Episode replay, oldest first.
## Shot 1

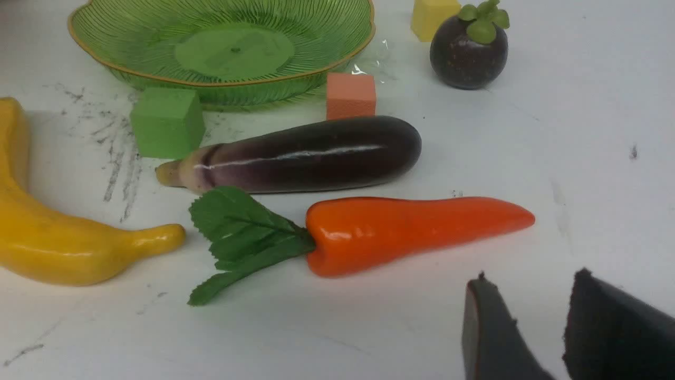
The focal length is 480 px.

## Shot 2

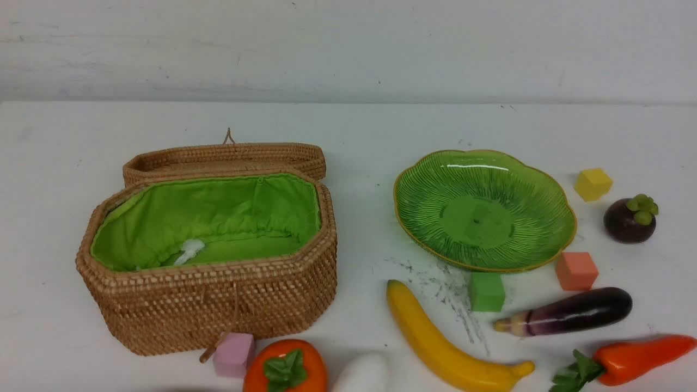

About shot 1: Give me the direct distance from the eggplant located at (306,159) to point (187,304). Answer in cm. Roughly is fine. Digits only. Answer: 11
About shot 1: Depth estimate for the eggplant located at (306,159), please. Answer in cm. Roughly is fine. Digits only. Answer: 29
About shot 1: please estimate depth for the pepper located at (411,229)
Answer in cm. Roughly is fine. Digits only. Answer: 26
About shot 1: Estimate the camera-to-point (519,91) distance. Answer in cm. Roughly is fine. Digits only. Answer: 42
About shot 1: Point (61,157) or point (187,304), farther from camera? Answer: point (61,157)
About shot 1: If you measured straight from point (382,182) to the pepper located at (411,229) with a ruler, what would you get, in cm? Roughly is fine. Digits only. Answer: 6
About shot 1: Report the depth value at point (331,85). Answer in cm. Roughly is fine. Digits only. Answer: 34
